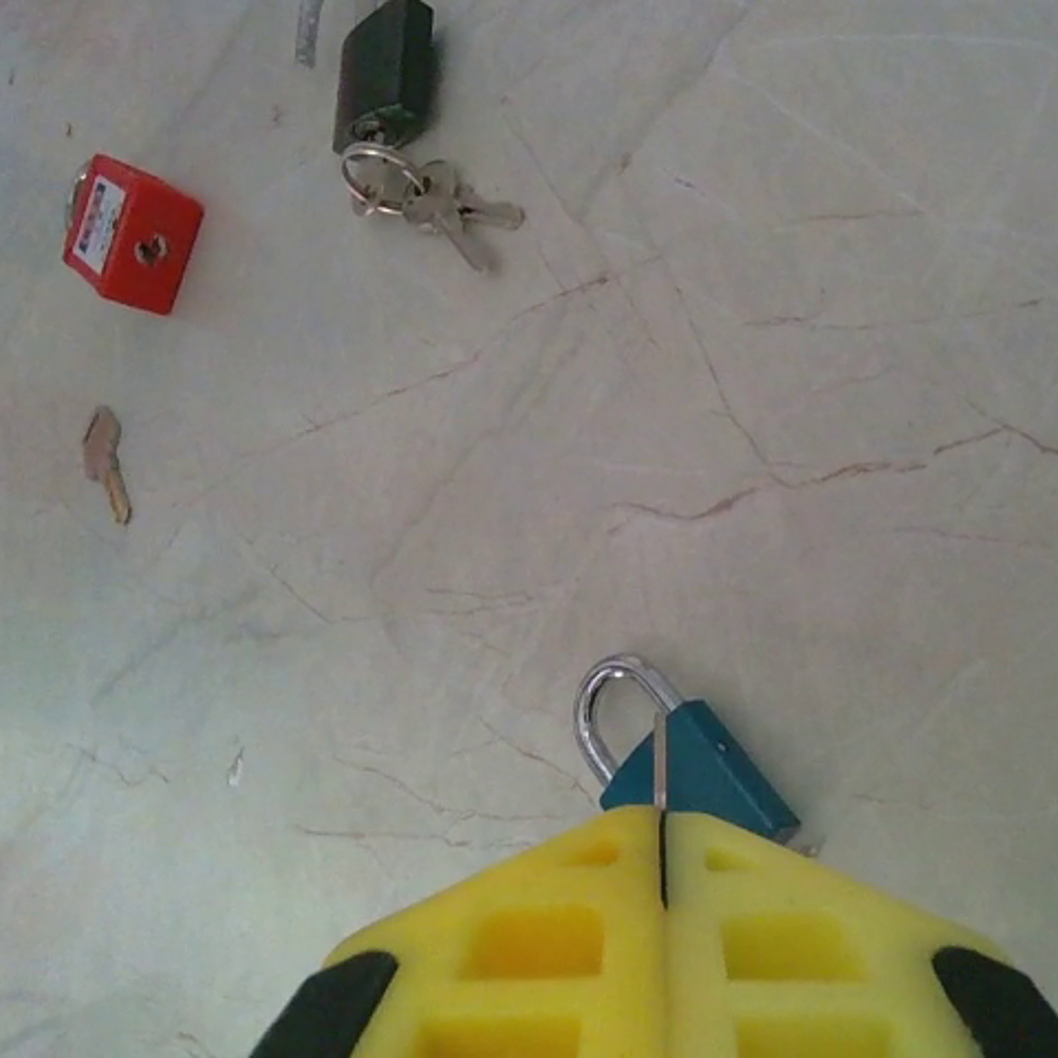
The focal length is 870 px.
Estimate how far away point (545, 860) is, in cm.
7.8
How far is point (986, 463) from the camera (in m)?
0.119
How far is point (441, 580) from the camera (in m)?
0.185
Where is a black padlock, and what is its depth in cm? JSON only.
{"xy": [386, 89], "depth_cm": 19.8}
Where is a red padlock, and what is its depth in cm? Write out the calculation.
Pixel: (133, 225)
Edge pixels: (104, 297), (148, 174)
Size in pixels = √((148 - 104)² + (297 - 174)²) = 131 px
Real size ≈ 4.0 cm
Depth = focal length × real size / size in pixels = 870 × 4.0 / 131 = 26.6 cm
